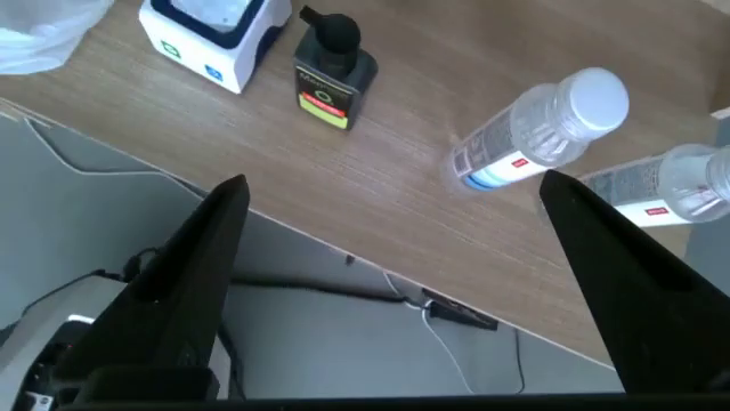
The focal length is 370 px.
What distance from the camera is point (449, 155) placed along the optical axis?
0.39 m

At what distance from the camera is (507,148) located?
0.925ft

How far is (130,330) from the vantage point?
70mm

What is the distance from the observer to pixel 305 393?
3.323 feet

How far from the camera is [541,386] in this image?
1.07m

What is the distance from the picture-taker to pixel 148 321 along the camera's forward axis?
72mm

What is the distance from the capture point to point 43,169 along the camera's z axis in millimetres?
928

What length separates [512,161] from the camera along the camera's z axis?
0.930ft
